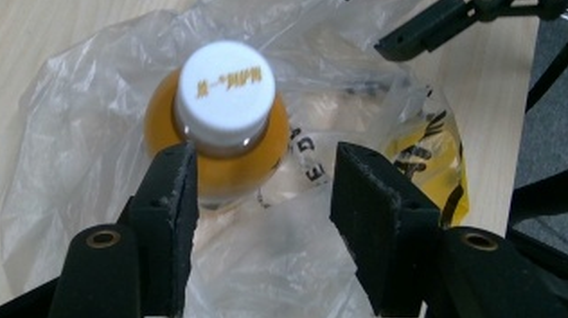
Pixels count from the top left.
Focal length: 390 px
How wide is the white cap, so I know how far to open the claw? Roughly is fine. about 0.03 m
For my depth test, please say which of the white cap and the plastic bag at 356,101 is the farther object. the plastic bag
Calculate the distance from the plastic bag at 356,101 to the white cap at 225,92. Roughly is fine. about 0.20 m
